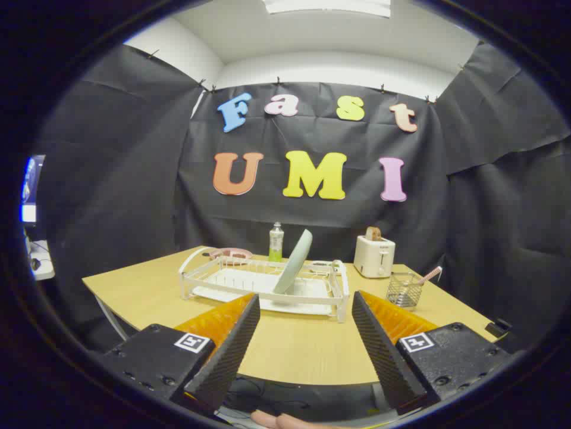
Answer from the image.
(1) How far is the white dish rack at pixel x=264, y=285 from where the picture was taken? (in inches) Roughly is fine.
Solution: Approx. 22 in.
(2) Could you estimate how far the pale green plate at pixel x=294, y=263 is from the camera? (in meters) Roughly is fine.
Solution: Approx. 0.45 m.
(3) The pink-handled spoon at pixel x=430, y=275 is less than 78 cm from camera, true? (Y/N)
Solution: Y.
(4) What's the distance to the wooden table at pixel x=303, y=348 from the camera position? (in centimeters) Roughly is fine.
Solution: Approx. 26 cm.
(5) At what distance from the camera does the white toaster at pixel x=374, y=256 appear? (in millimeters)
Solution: Approx. 667 mm.
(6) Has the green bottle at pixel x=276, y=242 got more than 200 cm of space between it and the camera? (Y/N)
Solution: N.
